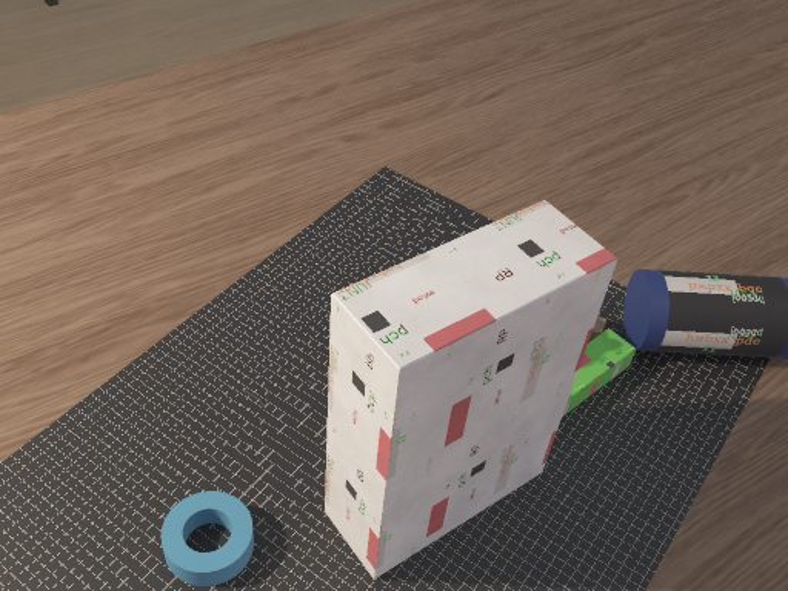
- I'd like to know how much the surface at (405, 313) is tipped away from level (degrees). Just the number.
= 0
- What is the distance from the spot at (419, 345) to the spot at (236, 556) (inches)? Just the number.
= 9
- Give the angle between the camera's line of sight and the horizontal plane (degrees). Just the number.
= 45
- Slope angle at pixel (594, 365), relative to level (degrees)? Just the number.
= 1
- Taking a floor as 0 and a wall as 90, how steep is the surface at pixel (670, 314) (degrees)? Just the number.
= 49
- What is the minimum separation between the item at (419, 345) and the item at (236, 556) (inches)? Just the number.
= 2
